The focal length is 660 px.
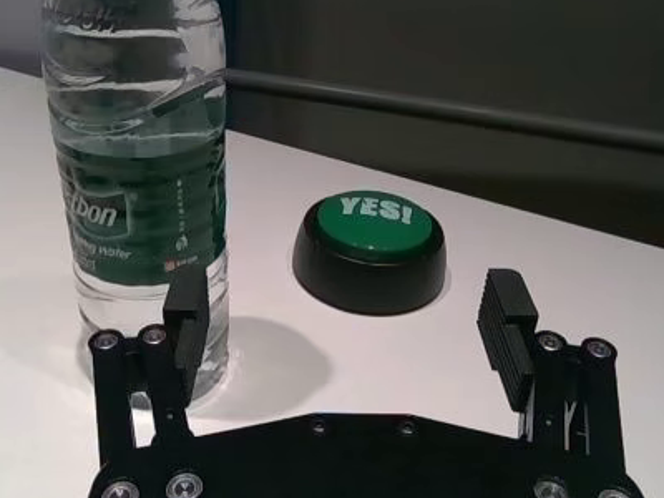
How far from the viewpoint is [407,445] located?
0.371 ft

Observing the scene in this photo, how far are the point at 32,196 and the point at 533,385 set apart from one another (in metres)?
0.376

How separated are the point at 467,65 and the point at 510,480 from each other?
828 mm

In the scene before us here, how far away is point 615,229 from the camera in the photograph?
0.920 metres

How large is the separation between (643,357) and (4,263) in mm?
345

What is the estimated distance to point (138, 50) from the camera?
7.18 inches

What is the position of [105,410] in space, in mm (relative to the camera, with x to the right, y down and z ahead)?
(-45, 32, 130)

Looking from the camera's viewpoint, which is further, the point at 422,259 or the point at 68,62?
the point at 422,259

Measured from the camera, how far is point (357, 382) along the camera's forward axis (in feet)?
1.011

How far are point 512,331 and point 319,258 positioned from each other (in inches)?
7.78

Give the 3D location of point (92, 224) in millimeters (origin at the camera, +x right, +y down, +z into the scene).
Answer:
(-84, -8, 226)

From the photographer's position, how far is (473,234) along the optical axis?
1.413 ft

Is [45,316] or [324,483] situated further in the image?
[45,316]

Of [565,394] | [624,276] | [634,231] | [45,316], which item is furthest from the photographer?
[634,231]

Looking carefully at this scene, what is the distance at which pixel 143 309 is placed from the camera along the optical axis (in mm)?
247

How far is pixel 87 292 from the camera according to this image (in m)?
0.249

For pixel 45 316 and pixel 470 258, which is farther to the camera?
pixel 470 258

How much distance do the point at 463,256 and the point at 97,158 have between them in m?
0.257

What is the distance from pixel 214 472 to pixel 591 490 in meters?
0.060

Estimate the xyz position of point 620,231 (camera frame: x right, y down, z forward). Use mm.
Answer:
(396, -25, 918)

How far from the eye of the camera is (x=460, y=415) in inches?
11.67

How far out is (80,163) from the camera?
0.211 m

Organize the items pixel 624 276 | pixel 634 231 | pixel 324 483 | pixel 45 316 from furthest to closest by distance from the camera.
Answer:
pixel 634 231 → pixel 624 276 → pixel 45 316 → pixel 324 483
